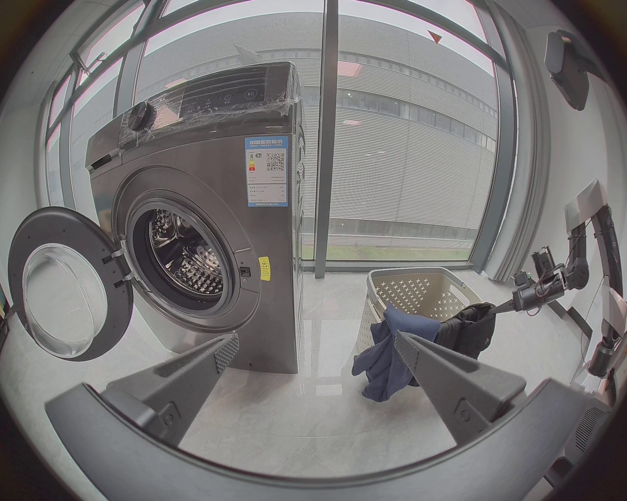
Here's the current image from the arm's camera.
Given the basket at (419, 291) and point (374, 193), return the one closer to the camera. The basket at (419, 291).
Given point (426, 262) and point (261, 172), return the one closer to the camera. Point (261, 172).
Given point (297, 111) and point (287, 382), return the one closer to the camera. Point (297, 111).
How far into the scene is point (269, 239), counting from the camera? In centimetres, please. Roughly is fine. 30 cm.
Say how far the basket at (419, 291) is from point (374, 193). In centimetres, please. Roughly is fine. 67 cm.
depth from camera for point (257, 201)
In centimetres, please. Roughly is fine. 26 cm.
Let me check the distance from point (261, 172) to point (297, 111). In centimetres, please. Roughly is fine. 11 cm.
